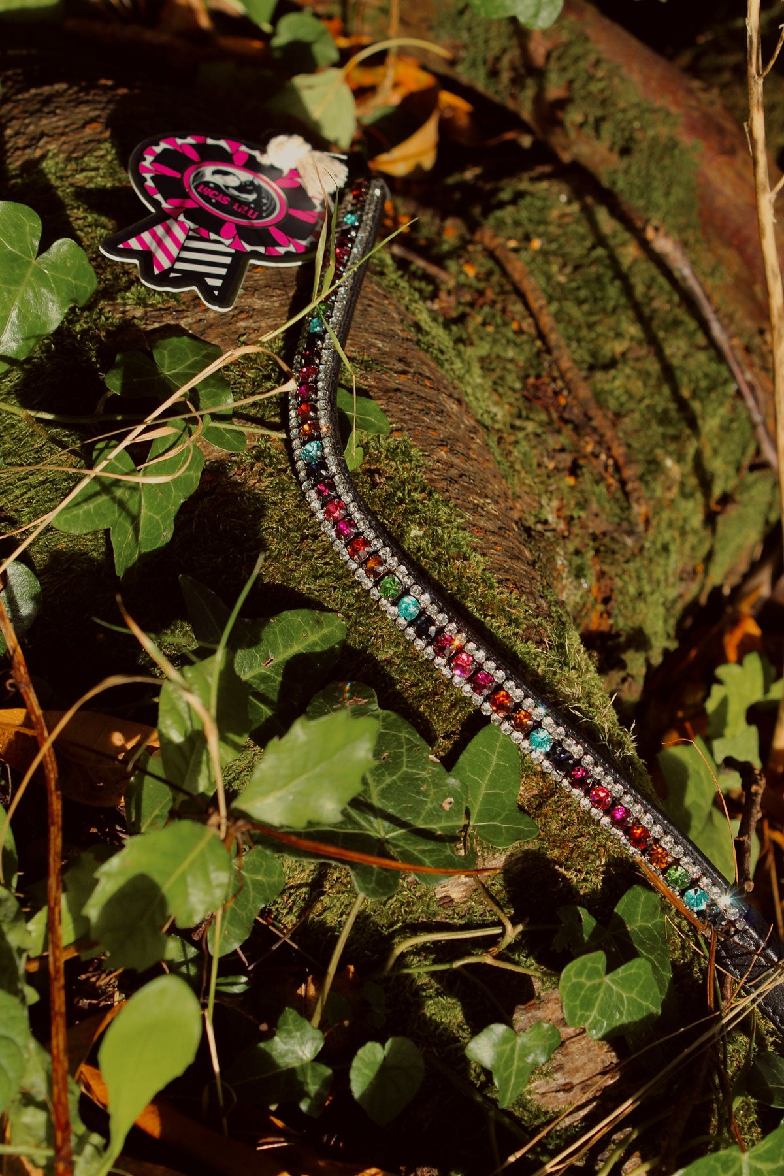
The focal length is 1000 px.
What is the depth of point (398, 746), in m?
0.304
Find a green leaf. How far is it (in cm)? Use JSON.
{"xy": [395, 800], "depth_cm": 29.9}
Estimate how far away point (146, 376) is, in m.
0.334
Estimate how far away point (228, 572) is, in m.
0.334
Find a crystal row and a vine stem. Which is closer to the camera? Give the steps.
Crystal row: at (442, 622), depth ≈ 32.8 cm
Vine stem: at (335, 960), depth ≈ 29.0 cm
Depths: 29.0 < 32.8
Closer: vine stem
